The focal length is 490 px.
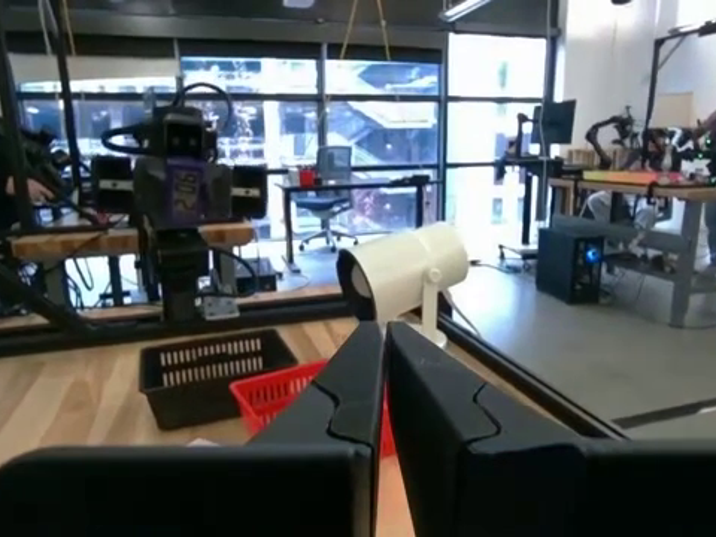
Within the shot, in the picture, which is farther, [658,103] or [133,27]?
[133,27]

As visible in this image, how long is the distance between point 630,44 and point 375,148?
2358mm

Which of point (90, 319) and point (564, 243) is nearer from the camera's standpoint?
point (90, 319)

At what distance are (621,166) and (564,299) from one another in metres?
1.021

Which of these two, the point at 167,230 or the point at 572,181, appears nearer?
the point at 167,230

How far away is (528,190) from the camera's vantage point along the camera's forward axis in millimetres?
4060

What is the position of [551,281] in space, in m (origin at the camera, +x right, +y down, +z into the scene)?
(1.339, 0.087, 3.409)

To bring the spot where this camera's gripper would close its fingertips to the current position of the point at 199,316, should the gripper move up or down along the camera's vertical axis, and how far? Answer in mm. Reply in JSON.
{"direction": "down", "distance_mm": 55}

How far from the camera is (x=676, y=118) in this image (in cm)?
287.3

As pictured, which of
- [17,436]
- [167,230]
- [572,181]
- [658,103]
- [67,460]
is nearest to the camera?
[67,460]

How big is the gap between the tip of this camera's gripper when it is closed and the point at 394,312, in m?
0.510

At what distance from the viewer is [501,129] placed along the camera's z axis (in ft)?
15.901

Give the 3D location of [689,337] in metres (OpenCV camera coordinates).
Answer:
(1.841, 0.385, 2.731)

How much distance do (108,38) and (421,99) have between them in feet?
8.838

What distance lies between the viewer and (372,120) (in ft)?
14.849

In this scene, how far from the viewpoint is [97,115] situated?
3.683 metres

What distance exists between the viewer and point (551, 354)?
254.9 centimetres

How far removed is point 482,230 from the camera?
4837 millimetres

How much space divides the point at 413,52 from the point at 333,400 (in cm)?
488.7

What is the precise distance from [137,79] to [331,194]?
1801mm

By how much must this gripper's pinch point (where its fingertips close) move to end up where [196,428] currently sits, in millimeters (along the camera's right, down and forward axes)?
(-168, 141, 368)

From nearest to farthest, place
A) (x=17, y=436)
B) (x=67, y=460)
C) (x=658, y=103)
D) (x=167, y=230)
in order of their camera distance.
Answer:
(x=67, y=460), (x=17, y=436), (x=167, y=230), (x=658, y=103)

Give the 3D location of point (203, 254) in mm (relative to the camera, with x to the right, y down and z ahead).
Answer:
(-223, -21, 697)

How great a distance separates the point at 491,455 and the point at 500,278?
408.5 centimetres

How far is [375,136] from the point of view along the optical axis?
14.991 feet

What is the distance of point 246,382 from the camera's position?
1.489ft

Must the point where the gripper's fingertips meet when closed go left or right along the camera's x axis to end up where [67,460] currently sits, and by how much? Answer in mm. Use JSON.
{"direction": "left", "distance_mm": 29}
